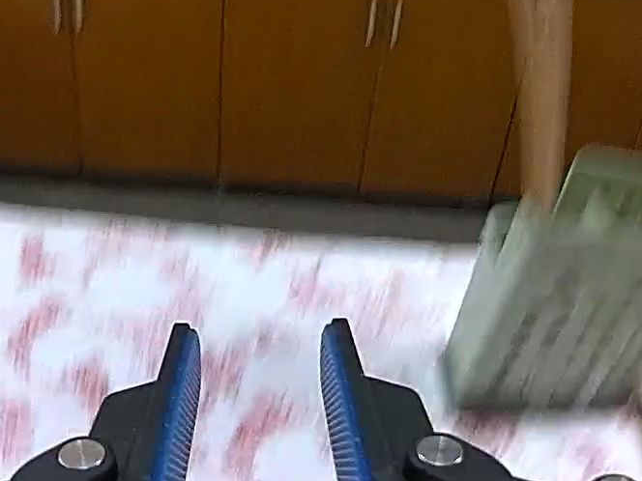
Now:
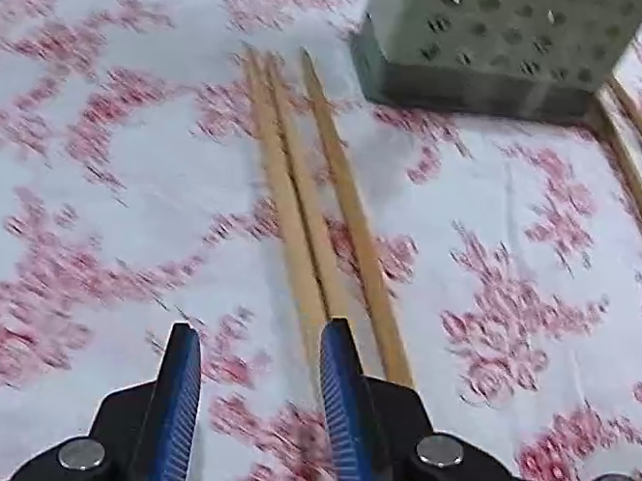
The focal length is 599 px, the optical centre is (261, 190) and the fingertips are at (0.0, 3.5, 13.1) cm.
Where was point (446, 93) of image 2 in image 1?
[515, 401]
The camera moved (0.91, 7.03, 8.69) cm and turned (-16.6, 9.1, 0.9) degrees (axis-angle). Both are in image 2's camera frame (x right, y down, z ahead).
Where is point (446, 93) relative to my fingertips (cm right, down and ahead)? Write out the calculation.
In image 1: (515, 401)
Lens distortion: too large to triangulate
Depth: about 26.2 cm
Right of the camera: about 8.5 cm
Down from the camera: about -4.5 cm
From the fingertips = (right, down, depth) - fingertips = (8.5, -4.5, 26.2) - (0.0, 3.5, 13.1) = (8.5, -8.0, 13.1) cm
Between the fingers? no
